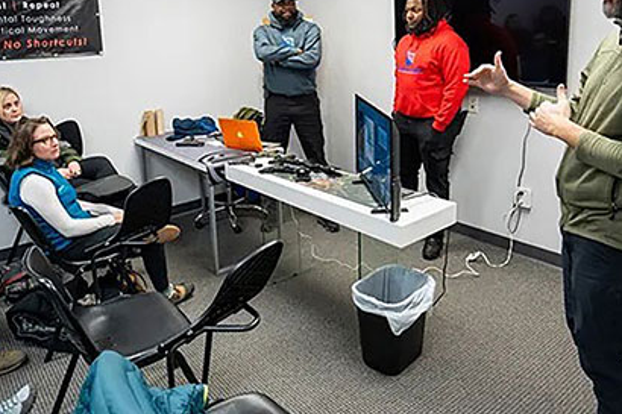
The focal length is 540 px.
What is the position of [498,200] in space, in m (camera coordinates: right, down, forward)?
(1.27, -0.04, 3.67)

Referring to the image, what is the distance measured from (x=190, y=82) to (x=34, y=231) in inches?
93.4

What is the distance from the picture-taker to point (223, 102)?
15.5 feet

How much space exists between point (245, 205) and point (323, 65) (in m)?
1.49

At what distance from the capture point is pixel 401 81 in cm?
364

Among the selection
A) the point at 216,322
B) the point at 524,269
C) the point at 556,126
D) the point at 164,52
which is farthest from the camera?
the point at 164,52

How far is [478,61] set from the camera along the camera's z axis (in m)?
3.48

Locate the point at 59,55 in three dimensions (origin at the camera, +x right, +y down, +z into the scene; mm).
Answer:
(-1803, -1090, 3815)

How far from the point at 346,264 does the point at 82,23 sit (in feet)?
8.45

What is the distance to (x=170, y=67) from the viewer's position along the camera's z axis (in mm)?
4351

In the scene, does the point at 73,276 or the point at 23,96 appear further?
the point at 23,96

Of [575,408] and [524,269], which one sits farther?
[524,269]

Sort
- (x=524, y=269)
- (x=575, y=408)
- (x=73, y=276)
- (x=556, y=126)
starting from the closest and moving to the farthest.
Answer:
(x=556, y=126), (x=575, y=408), (x=73, y=276), (x=524, y=269)

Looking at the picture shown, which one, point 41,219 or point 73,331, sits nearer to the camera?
point 73,331

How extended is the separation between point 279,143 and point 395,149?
248 centimetres

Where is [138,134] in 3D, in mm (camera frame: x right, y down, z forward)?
(-1384, -586, 4303)

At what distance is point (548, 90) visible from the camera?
319 centimetres

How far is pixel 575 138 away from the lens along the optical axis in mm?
1429

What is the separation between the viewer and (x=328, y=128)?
16.2 feet

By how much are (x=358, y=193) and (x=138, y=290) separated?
50.2 inches

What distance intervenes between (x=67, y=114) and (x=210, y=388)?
2518 mm

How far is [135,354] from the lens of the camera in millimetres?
1812

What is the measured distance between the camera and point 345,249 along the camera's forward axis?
3816mm
